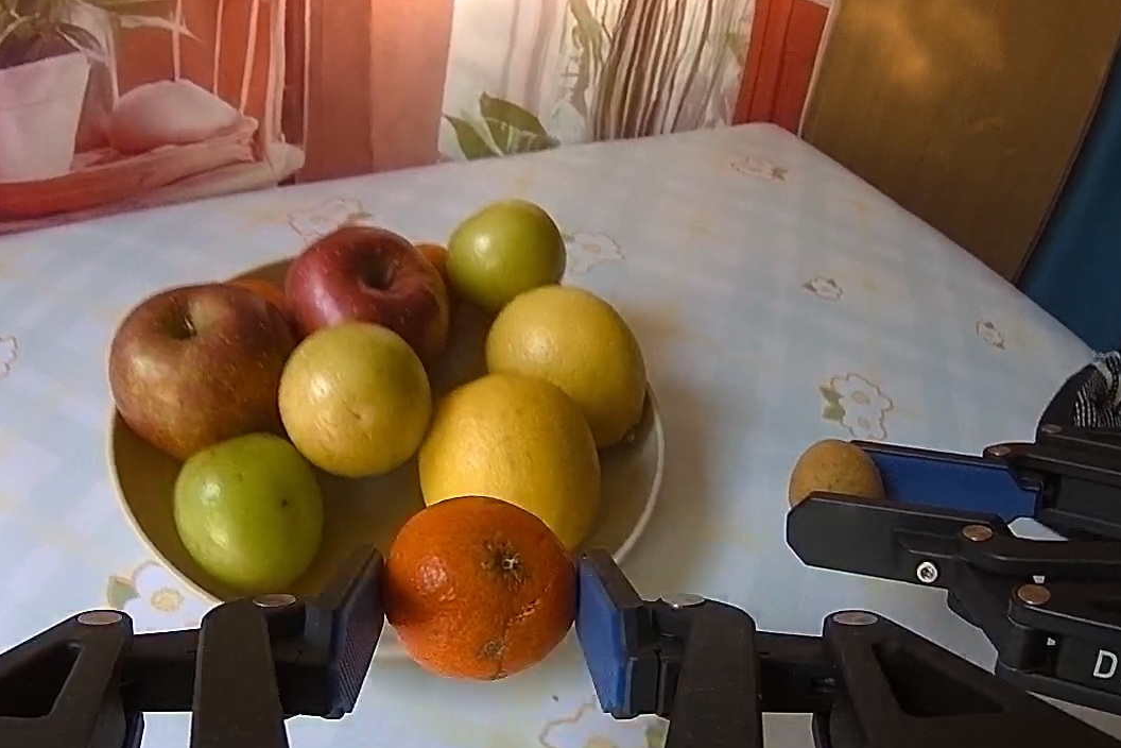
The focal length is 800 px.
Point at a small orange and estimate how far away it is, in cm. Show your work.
Pixel: (481, 590)
Opposite edges: (479, 497), (479, 678)
Size in the image = 678 - 497 = 181 px
Actual size ~ 3.2 cm
Distance = focal length * actual size / size in the image = 800 * 3.2 / 181 = 14.1 cm
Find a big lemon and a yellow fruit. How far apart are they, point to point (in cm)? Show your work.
Big lemon: pixel (351, 389), depth ~ 22.2 cm
Yellow fruit: pixel (504, 437), depth ~ 22.9 cm
Offset across the image ~ 4.5 cm
Depth offset = 22.9 - 22.2 = 0.7 cm
Distance = sqrt(offset across the image**2 + depth offset**2) = sqrt(4.5**2 + 0.7**2) = 4.6 cm
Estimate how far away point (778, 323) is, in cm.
38.4
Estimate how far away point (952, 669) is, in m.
0.077
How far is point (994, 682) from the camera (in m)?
0.071
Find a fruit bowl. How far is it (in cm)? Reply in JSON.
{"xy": [363, 509], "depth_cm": 26.5}
